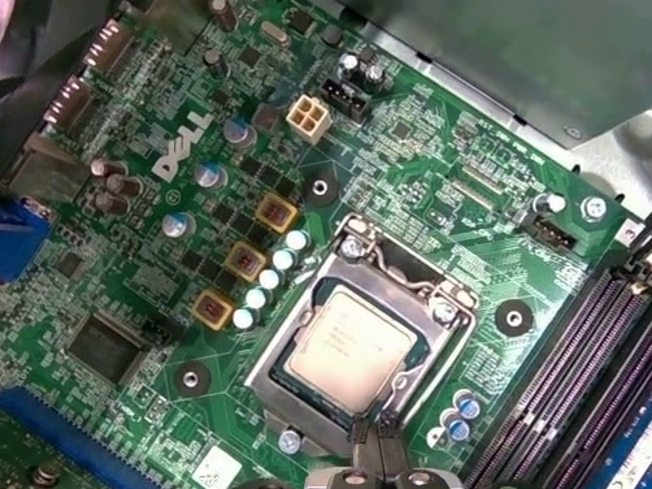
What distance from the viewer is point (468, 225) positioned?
16.5 cm

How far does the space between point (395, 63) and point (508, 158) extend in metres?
0.05

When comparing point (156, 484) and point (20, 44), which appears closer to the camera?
point (20, 44)

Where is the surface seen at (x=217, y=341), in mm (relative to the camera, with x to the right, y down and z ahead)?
(-35, 32, 170)

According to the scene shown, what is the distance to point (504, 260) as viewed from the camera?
0.538 ft

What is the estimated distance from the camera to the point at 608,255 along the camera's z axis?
0.16 metres

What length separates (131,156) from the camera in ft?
0.57

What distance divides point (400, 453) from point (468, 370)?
0.140 ft

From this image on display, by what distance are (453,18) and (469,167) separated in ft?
0.15

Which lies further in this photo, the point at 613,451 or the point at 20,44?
the point at 613,451

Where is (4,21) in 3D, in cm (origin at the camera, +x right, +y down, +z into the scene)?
(-7.3, -5.1, 11.8)

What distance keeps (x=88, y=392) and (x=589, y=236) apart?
0.562 ft

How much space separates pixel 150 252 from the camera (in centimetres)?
17.2

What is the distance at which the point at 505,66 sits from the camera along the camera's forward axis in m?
0.15

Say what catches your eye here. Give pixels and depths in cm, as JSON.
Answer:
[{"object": "cpu", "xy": [348, 342], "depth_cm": 16.1}, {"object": "grey power supply", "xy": [514, 14], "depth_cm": 12.3}, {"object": "green motherboard", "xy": [451, 184], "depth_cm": 16.6}]

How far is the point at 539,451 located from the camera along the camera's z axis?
6.11 inches

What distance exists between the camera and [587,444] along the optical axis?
0.15 metres

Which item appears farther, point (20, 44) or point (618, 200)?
point (618, 200)
